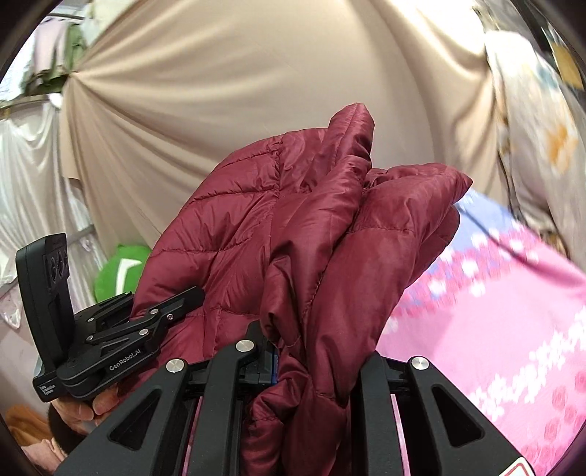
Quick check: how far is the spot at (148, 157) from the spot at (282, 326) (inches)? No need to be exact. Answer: The distance is about 28 inches.
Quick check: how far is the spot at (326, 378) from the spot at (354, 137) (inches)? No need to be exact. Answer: The distance is about 5 inches.
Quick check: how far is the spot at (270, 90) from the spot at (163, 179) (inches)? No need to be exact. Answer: The distance is about 16 inches.
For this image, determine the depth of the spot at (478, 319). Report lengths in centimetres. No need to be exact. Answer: Depth: 30 centimetres.
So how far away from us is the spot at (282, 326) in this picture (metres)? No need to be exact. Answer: 0.08 metres or so.
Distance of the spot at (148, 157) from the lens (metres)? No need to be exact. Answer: 0.56 metres, roughly.
